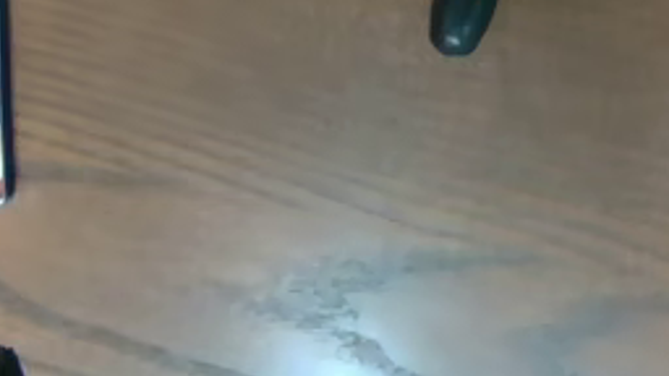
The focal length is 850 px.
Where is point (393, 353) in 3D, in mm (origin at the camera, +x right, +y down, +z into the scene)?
(25, 65, 344)

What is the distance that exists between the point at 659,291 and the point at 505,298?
0.06 metres

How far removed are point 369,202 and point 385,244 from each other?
0.058 ft

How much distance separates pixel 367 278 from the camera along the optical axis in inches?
13.51

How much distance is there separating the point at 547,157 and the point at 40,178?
7.98 inches

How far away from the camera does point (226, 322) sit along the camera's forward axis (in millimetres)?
353

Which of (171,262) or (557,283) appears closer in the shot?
(557,283)

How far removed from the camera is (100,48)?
0.35 metres

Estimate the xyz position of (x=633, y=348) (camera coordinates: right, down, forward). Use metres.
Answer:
(0.118, 0.063, 0.330)

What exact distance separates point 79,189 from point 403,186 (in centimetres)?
13.0

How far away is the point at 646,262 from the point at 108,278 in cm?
21.4

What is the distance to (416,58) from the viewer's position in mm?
332

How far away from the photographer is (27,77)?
1.167 ft

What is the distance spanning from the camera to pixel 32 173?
0.36m

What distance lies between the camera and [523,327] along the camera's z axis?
1.102 feet

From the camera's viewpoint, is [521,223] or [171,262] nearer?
[521,223]

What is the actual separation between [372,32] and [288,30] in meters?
0.03

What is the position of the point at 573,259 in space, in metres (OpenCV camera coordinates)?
(0.095, 0.028, 0.330)

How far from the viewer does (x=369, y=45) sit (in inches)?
13.16

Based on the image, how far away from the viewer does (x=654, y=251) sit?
325mm
